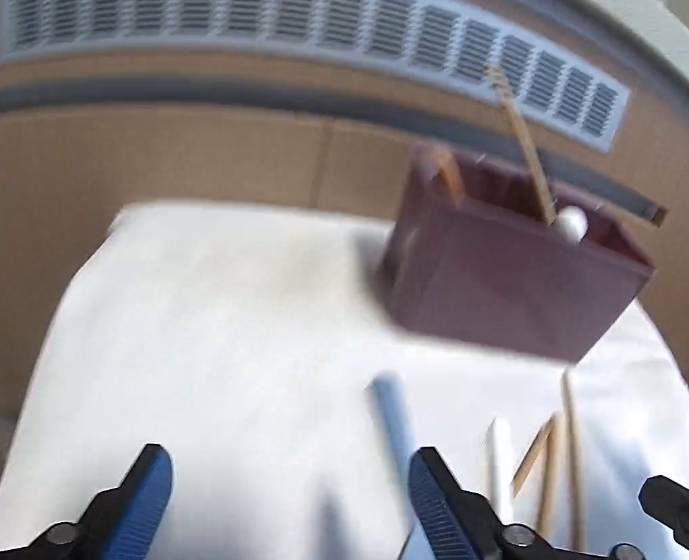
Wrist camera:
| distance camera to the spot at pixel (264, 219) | 354 mm. |
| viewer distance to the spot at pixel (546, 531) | 177 mm. |
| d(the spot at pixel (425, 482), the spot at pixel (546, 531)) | 146 mm. |
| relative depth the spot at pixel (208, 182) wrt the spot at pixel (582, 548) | 182 mm. |
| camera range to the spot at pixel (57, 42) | 245 mm. |
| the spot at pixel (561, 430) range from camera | 238 mm. |
